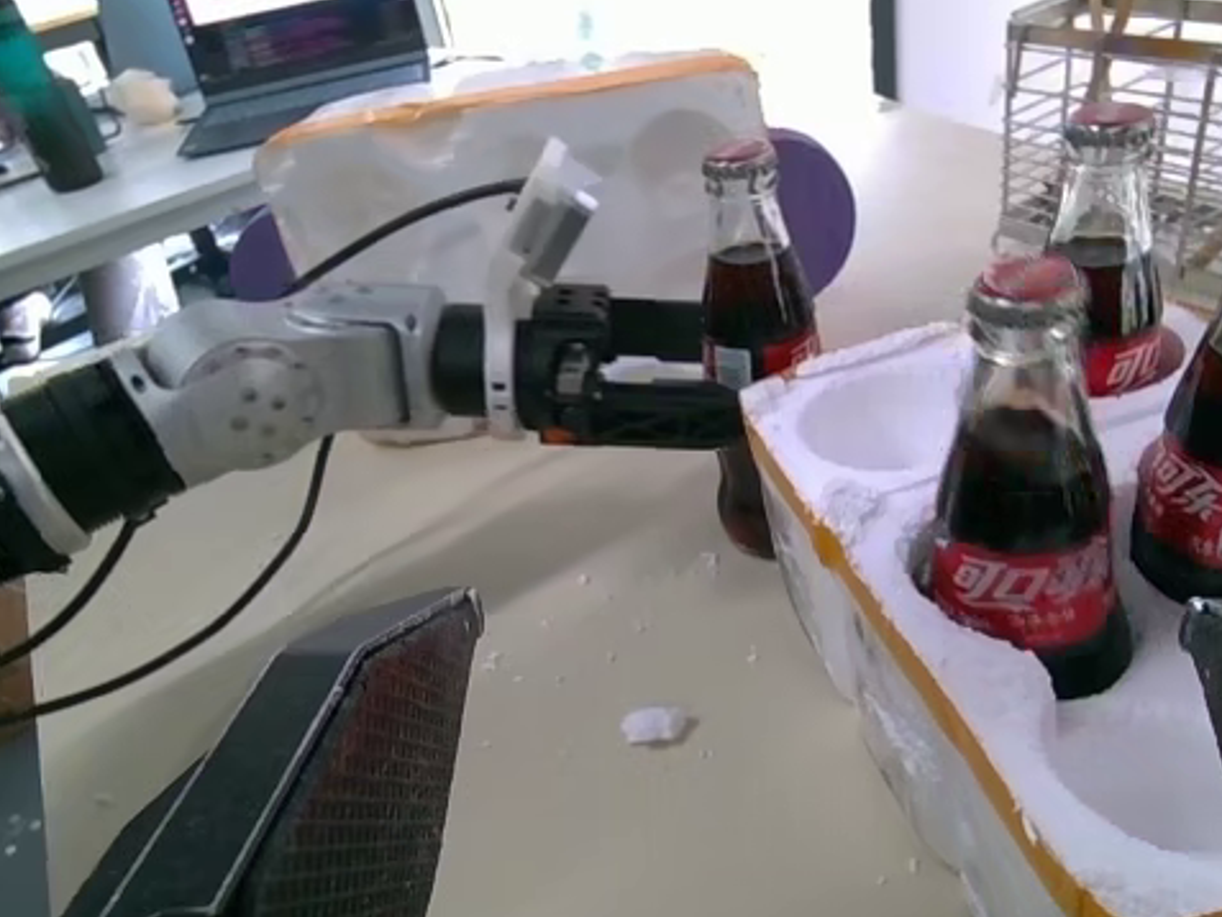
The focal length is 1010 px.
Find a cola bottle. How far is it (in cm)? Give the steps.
Pixel: (1023, 495)
Endpoints: (940, 492), (1104, 470)
Apparent size = √((1104 − 940)² + (492 − 470)²) = 165 px
Real size ≈ 4.3 cm
Depth = focal length × real size ÷ apparent size = 1010 × 4.3 ÷ 165 = 26.3 cm
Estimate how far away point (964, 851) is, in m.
0.287
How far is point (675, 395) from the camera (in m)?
0.410
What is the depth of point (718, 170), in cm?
37.6
